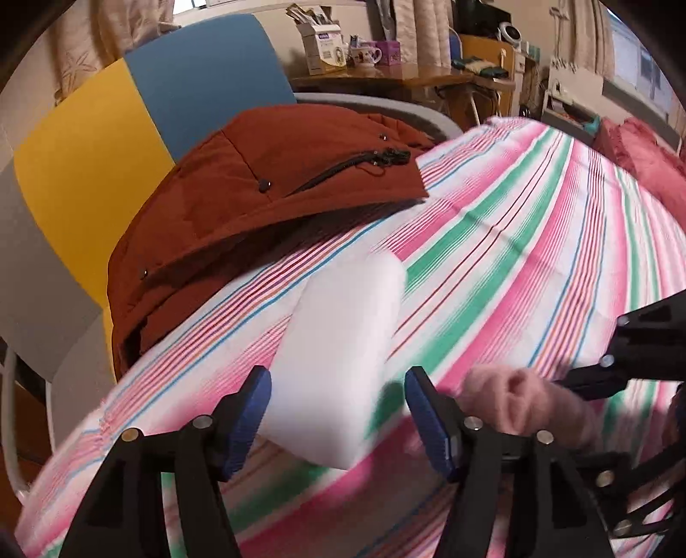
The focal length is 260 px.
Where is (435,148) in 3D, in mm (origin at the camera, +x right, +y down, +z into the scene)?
(128, -197, 285)

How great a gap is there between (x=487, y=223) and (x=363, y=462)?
0.657ft

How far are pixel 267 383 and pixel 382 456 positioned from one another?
0.221 ft

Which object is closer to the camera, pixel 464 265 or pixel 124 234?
pixel 464 265

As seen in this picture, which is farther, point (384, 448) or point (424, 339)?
point (424, 339)

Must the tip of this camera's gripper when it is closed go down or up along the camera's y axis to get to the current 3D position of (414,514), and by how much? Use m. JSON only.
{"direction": "down", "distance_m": 0.069}

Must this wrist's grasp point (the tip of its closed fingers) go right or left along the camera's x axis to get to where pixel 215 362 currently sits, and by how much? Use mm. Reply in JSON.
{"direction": "left", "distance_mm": 78}

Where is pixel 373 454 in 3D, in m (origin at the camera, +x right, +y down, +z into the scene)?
(0.018, 0.077, 0.114)

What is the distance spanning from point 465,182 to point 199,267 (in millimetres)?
255

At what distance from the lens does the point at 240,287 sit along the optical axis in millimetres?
186

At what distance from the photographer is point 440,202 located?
0.21 m

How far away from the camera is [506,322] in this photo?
5.60 inches

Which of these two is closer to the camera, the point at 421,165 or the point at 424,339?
the point at 424,339

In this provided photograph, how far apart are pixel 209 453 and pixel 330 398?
5.6 centimetres

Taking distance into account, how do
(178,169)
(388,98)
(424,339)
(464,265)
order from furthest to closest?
1. (388,98)
2. (178,169)
3. (464,265)
4. (424,339)

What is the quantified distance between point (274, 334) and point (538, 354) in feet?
0.55

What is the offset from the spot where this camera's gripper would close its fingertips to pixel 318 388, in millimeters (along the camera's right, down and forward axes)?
(-8, 4, -20)

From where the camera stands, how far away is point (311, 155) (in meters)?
0.18

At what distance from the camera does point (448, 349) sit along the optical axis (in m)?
0.14

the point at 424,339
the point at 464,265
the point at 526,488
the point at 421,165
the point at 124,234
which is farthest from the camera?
the point at 124,234

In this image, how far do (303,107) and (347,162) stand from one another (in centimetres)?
9.4

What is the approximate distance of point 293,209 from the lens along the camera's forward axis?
0.16 m

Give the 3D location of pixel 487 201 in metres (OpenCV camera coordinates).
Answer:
(0.142, -0.093, 0.206)

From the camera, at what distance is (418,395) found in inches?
3.71

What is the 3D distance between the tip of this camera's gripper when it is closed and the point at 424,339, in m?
0.06

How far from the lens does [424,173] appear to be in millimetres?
239

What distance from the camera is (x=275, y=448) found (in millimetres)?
121
